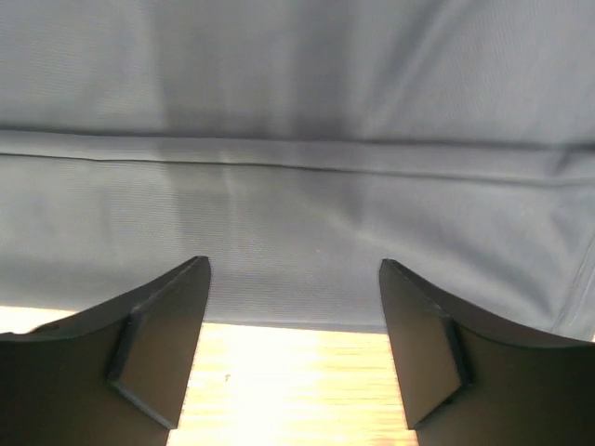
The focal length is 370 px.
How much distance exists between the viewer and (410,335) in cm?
11.0

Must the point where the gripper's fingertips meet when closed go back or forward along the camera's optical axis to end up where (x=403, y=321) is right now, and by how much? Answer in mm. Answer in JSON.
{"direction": "back", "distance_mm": 31}

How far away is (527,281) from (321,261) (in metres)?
0.119

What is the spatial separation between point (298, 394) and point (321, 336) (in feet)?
0.183

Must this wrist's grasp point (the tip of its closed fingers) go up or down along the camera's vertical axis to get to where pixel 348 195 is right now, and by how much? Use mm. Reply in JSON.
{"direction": "up", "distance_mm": 31}

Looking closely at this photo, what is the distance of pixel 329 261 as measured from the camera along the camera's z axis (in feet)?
0.629

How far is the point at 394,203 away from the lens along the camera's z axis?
0.577ft

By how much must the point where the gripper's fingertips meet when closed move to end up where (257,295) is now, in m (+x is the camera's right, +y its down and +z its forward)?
(-0.020, 0.022, 0.051)

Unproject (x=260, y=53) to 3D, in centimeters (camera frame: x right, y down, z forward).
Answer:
(-1.5, -6.8, 14.6)

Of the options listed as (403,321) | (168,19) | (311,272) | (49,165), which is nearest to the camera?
(403,321)

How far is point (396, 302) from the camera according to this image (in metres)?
0.126

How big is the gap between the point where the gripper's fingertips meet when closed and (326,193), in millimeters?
42

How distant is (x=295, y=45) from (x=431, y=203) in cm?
9.6

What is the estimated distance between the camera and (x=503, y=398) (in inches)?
2.42

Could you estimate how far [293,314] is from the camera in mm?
209

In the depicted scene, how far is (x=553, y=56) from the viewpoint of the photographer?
0.149 meters

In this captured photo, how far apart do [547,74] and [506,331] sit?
0.130 m

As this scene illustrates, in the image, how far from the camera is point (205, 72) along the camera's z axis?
0.148 metres

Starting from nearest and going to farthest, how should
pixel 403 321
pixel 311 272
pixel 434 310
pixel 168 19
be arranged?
pixel 434 310
pixel 403 321
pixel 168 19
pixel 311 272

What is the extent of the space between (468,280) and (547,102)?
0.316 feet

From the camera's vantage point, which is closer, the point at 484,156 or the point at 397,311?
the point at 397,311

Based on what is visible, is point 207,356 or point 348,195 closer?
point 348,195

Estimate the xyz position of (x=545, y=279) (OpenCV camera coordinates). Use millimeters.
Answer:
(140, 32, 205)

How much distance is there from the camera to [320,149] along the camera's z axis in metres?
0.164

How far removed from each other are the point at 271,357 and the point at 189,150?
0.461 ft

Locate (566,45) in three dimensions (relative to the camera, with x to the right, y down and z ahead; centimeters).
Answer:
(11.0, -7.3, 14.8)

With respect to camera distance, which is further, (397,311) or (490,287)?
(490,287)
